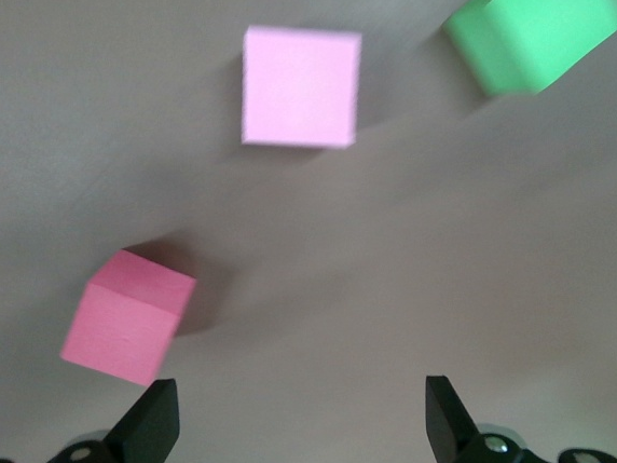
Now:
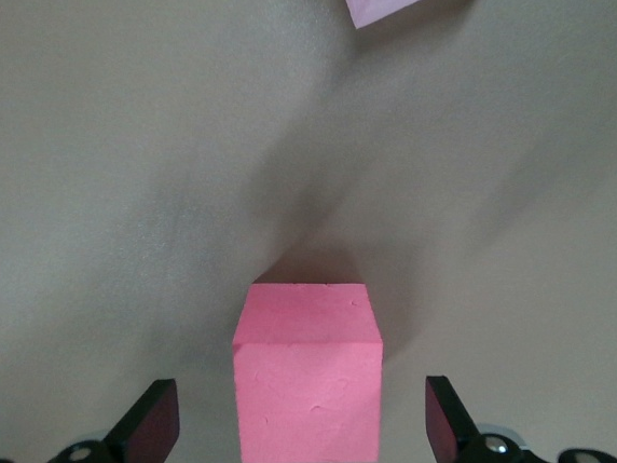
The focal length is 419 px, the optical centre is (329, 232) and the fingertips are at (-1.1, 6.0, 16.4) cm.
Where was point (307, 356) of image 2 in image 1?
[133, 307]
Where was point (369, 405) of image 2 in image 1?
[156, 349]
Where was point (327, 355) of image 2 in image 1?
[145, 311]
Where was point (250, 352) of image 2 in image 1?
[99, 291]
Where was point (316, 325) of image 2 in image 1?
[147, 291]
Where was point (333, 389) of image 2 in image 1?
[139, 332]
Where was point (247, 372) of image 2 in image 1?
[90, 302]
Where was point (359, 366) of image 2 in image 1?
[161, 324]
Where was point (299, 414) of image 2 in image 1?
[111, 340]
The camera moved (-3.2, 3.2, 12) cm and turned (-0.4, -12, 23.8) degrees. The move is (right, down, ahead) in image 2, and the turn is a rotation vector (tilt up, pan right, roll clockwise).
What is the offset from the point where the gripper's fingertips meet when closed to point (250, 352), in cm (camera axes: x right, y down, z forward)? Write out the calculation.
Match in image 1: (99, 291)
Lens distortion: small, but the point shifts too little to triangulate reliably
Estimated depth ≈ 15.2 cm
Right of the camera = (x - centre x) × depth / focal length = (250 - 329) × 15.2 / 419 = -2.9 cm
Down from the camera = (y - centre y) × depth / focal length = (352 - 232) × 15.2 / 419 = 4.4 cm
From the fingertips = (right, down, depth) - fingertips = (-2.9, 4.4, 15.2) - (-1.1, 6.0, 16.4) = (-1.8, -1.6, -1.2) cm
Between the fingers? maybe
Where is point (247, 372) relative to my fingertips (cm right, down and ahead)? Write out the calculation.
Match in image 1: (90, 302)
Lens distortion: small, but the point shifts too little to triangulate reliably
Estimated depth ≈ 15.4 cm
Right of the camera = (x - centre x) × depth / focal length = (247 - 329) × 15.4 / 419 = -3.0 cm
Down from the camera = (y - centre y) × depth / focal length = (372 - 232) × 15.4 / 419 = 5.1 cm
From the fingertips = (right, down, depth) - fingertips = (-3.0, 5.1, 15.4) - (-1.1, 6.0, 16.4) = (-1.9, -0.9, -1.0) cm
Between the fingers? yes
